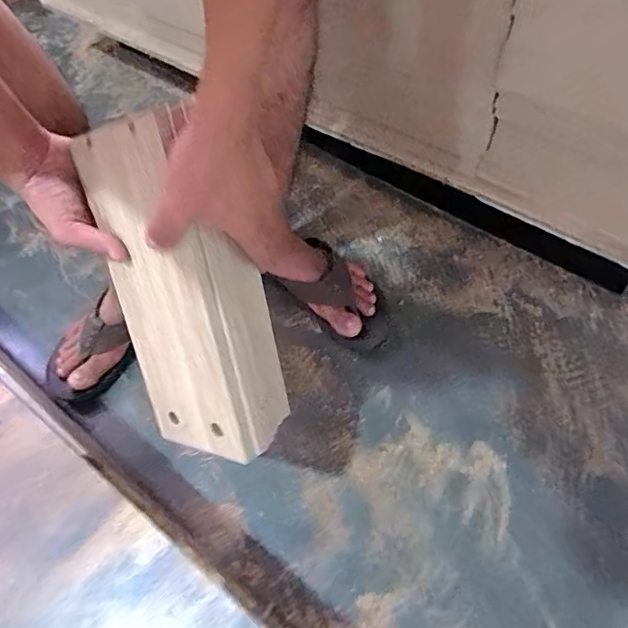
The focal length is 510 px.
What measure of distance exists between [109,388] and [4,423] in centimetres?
16.0

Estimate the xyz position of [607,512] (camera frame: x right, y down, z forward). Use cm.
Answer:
(33.0, 22.4, 57.7)

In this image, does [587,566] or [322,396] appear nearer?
[587,566]

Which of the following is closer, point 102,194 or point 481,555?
point 102,194

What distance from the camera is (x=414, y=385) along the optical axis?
26.79 inches

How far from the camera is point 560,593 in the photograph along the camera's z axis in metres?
0.543

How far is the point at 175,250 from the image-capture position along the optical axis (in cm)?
41.2

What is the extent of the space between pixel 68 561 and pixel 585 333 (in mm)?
668

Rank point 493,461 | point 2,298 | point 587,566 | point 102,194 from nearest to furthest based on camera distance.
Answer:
point 102,194 → point 587,566 → point 493,461 → point 2,298

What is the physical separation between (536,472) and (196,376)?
421 mm

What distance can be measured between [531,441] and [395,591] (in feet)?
0.790

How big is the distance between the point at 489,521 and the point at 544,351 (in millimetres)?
239

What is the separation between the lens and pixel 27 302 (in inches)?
31.52

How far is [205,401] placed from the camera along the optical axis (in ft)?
1.513

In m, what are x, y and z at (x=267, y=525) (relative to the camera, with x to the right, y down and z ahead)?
(-0.055, 0.249, 0.606)

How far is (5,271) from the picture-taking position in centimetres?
83.7

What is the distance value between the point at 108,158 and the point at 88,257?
1.476 feet

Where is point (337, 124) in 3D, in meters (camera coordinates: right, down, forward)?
(0.034, -0.278, 0.753)

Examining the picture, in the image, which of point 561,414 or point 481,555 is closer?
point 481,555

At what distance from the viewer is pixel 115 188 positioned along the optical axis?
42.8cm

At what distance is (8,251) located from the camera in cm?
85.6

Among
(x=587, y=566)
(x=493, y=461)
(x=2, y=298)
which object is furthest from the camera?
(x=2, y=298)

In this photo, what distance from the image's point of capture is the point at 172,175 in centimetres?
38.9
